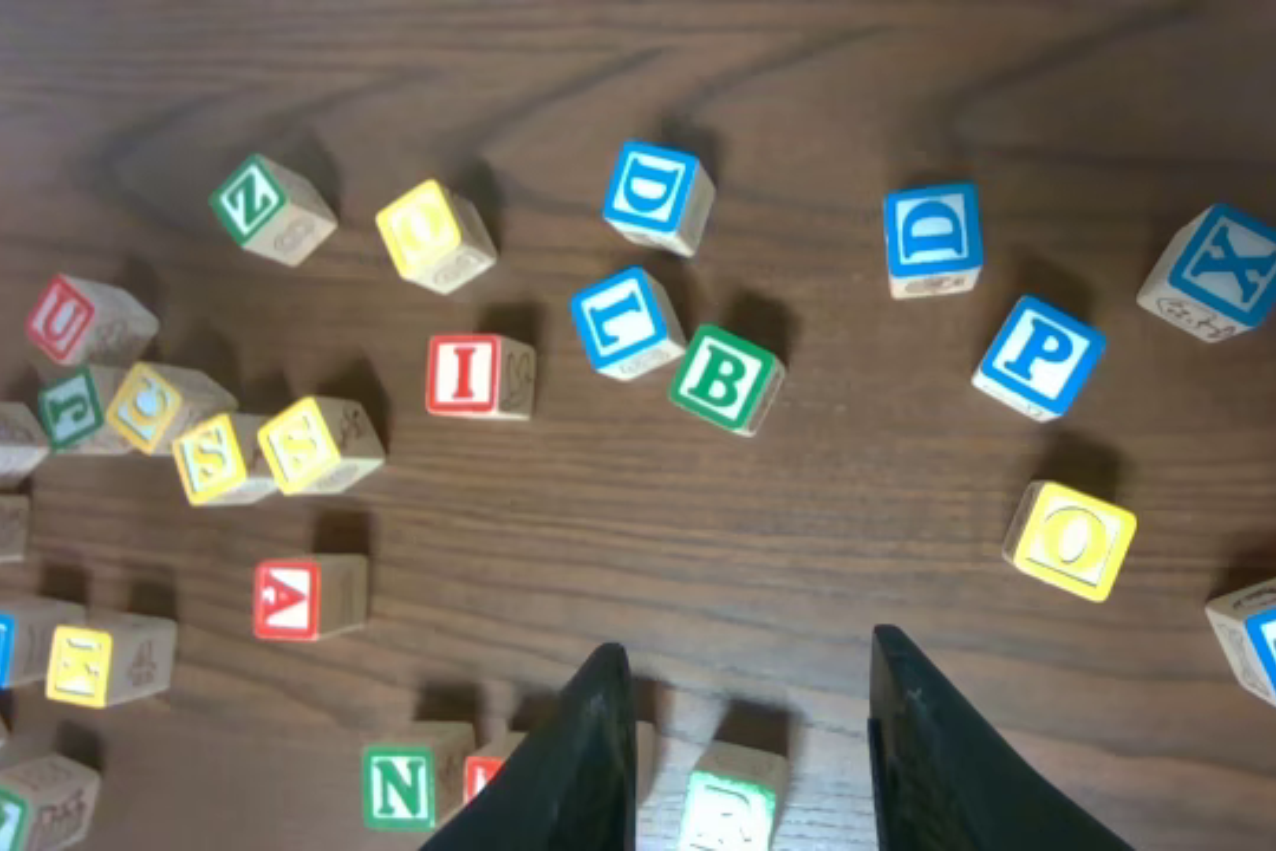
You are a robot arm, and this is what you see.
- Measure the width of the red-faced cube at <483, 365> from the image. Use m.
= 0.040
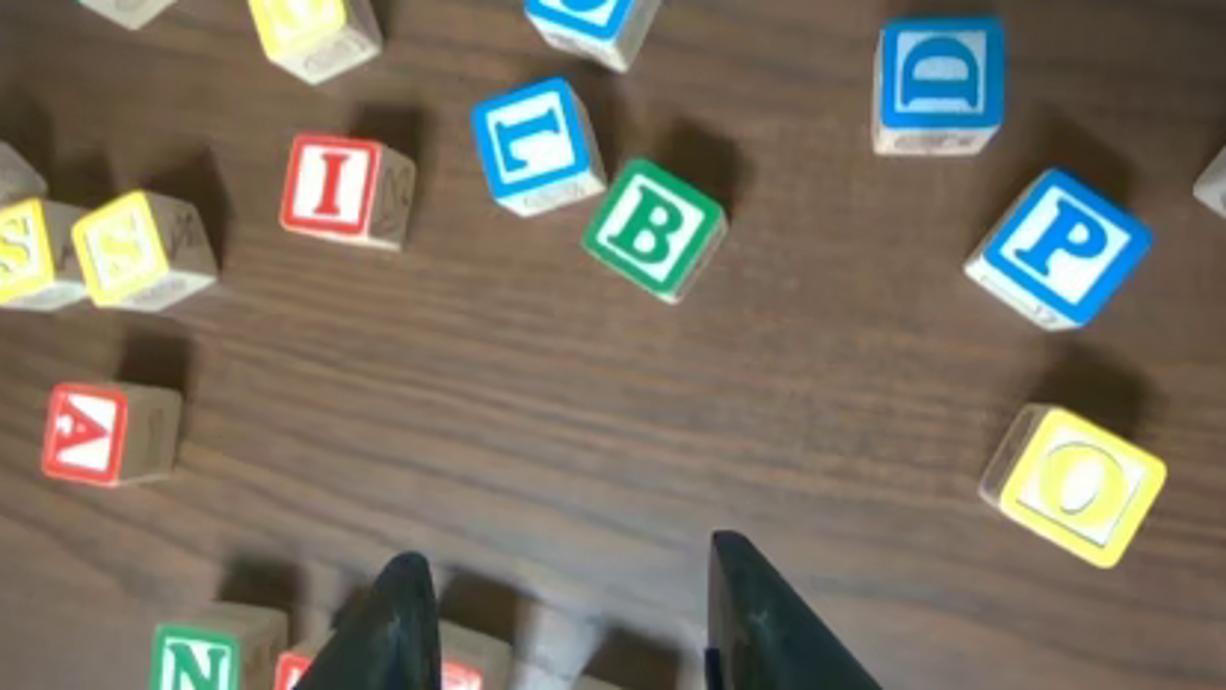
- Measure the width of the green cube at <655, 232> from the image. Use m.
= 0.032
